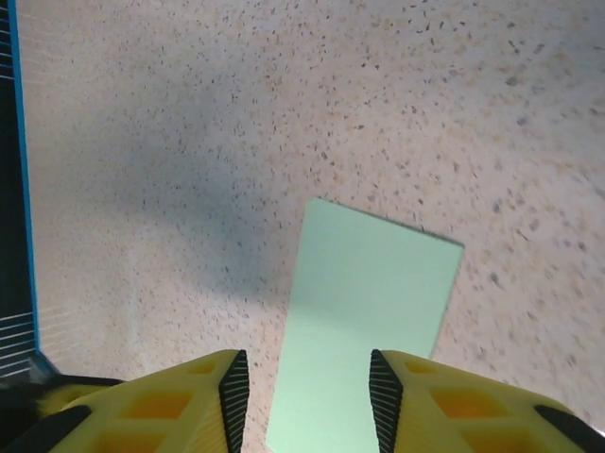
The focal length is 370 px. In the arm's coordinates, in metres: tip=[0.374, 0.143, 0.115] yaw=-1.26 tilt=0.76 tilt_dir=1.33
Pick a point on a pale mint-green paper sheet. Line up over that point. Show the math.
Pale mint-green paper sheet: pixel (374, 278)
Spot straight below the gripper: (452, 285)
Error right in the picture: about -0.041 m
Error up in the picture: about -0.001 m
Picture right, in the arm's axes = (cos(yaw), sin(yaw)) = (cos(-1.26), sin(-1.26)) = (0.306, -0.952)
Picture up, in the arm's axes = (-sin(yaw), cos(yaw)) = (0.952, 0.306)
Move = error right * picture right + error up * picture up = -0.041 * (0.306, -0.952) + (-0.001) * (0.952, 0.306) = (-0.013, 0.039) m
New position = tip + move = (0.374, 0.143) + (-0.013, 0.039) = (0.361, 0.182) m
Length of the move = sqrt((-0.013)^2 + 0.039^2) = 0.041 m
Lined up to begin with (within 0.02 m)? 0.041 >= 0.02, so no
